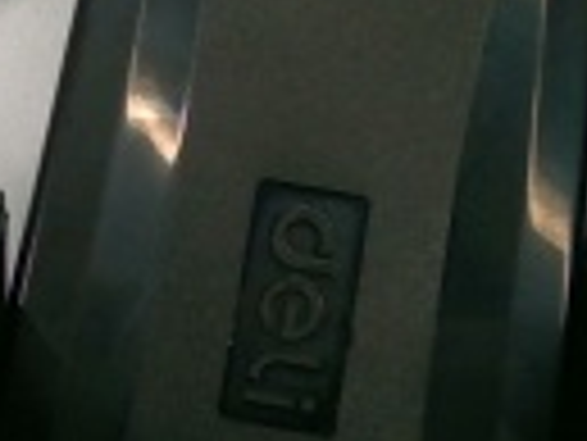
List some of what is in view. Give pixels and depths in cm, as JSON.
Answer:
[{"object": "black eraser", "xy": [325, 170], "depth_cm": 7.8}]

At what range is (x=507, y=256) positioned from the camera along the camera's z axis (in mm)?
79

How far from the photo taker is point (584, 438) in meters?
0.08

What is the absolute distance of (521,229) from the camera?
0.259ft

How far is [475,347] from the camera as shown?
77mm

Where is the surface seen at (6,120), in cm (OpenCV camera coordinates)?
(-3.4, -1.2, 11.2)

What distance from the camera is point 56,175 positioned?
0.253ft

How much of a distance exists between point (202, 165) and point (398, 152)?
0.01 meters

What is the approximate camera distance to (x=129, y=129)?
0.255ft

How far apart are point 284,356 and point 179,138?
1.9 centimetres

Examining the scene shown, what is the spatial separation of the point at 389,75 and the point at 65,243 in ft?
0.09

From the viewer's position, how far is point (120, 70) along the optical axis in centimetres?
7.8

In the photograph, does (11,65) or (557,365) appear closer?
(557,365)

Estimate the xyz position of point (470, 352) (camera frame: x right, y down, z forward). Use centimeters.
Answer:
(1.3, 1.0, 7.7)

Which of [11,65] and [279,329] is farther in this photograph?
[11,65]

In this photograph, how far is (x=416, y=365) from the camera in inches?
3.01

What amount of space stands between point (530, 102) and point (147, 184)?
0.101 feet
